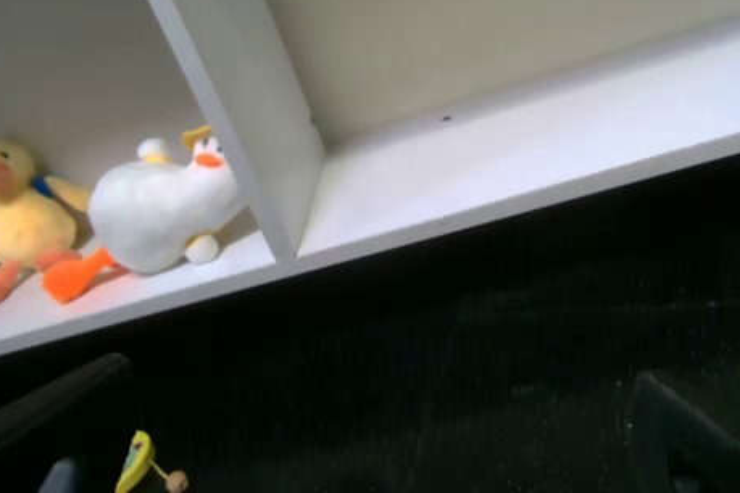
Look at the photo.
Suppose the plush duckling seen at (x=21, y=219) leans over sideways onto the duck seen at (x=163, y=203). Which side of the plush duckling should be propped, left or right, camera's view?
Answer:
right
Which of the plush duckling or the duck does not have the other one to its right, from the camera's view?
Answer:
the duck
